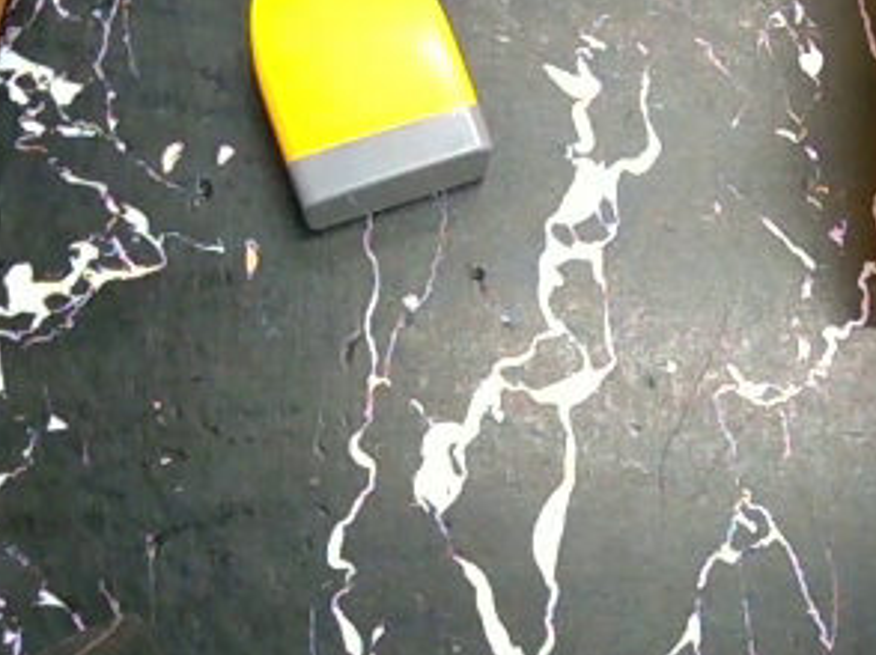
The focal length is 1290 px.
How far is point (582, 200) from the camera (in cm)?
29.8
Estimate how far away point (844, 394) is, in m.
0.303
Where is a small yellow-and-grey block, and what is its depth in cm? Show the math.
Pixel: (365, 84)
Opposite edges: (268, 111), (457, 47)
Size in pixels = sqrt((457 - 268)^2 + (111 - 47)^2) = 200 px
Actual size ≈ 4.2 cm
Depth = focal length * actual size / size in pixels = 1290 * 4.2 / 200 = 27.1 cm
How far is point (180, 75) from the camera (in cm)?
29.0
